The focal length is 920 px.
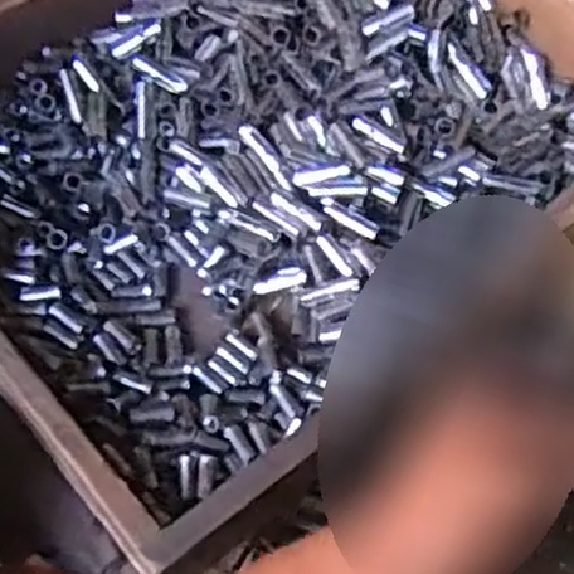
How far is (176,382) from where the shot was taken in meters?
0.553

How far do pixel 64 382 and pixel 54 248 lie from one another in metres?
0.098

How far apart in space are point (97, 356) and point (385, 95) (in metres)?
0.254

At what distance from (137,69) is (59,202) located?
106 millimetres

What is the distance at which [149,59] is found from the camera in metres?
0.629

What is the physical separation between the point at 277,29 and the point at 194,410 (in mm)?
260

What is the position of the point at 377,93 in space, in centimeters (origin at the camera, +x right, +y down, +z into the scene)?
(6.1, -12.9, 61.4)

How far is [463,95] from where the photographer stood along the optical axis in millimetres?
624

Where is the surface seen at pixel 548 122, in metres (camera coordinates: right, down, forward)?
(0.181, -0.114, 0.631)

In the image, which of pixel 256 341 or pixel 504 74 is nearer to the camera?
pixel 256 341

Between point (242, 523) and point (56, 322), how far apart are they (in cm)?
16.7

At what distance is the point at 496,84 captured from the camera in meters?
0.630

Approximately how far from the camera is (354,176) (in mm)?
591

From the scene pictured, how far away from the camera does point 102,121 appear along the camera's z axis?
24.39 inches

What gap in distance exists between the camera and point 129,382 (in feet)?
1.776

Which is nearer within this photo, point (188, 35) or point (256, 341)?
point (256, 341)

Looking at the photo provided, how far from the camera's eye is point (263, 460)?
0.496m

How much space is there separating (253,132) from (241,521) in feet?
0.859

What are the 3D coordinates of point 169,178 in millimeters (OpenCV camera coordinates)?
(-77, -72, 613)

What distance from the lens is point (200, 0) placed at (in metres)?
0.640
